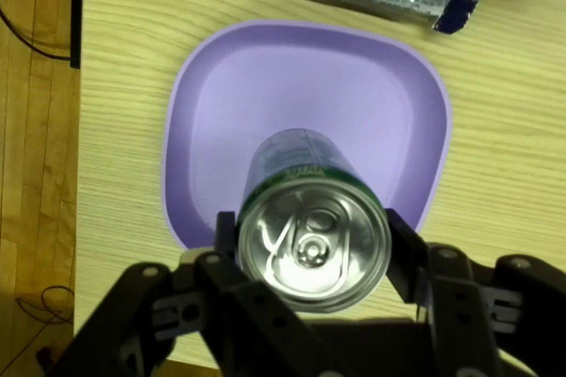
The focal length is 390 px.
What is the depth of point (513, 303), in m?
0.114
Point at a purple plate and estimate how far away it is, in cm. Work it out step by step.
Position in the image: (276, 76)
Opposite edges: (164, 139), (450, 115)
Size in the image = √((450 - 164)² + (139 - 115)²) = 287 px
Physical size ≈ 18.3 cm
Distance = focal length · physical size / size in the image = 390 · 18.3 / 287 = 24.9 cm
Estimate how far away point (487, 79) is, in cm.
26.4
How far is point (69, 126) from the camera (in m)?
1.074
